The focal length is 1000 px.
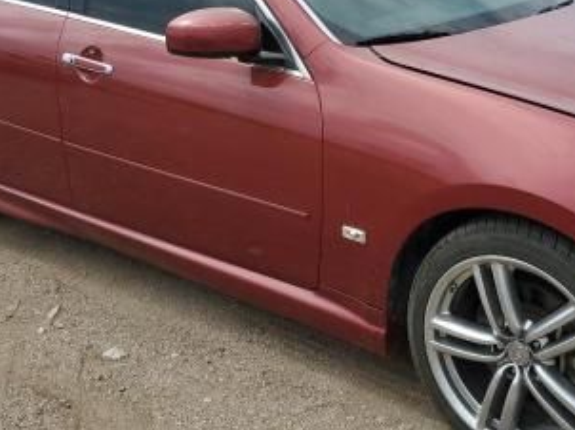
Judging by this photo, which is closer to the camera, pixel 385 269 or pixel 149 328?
pixel 385 269

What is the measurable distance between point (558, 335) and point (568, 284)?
0.67ft

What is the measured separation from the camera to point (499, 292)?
2726 mm

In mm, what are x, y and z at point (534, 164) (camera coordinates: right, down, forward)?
(630, -127, 2520)

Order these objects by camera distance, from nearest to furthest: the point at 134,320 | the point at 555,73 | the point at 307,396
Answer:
1. the point at 555,73
2. the point at 307,396
3. the point at 134,320

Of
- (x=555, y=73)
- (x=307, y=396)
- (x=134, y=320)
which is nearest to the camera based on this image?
(x=555, y=73)

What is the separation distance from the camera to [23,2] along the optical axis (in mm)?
3981

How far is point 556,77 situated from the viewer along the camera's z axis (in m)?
2.76

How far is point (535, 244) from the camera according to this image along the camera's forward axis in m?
2.56

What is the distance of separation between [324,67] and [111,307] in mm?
1526

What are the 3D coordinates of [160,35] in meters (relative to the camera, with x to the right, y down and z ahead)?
(-0.43, -0.62, 3.45)

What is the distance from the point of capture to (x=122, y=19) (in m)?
3.59

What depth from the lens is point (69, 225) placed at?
405 cm

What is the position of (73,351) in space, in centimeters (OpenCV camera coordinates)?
(-76, 48, 373)

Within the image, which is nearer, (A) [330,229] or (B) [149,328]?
(A) [330,229]

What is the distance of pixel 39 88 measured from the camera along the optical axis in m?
3.86

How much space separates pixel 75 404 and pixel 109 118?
970 mm

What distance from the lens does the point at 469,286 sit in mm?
2829

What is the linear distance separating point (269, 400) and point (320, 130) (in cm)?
93

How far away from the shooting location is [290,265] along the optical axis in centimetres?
322

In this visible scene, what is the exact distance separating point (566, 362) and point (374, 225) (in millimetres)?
659

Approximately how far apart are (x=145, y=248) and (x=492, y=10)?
4.93ft
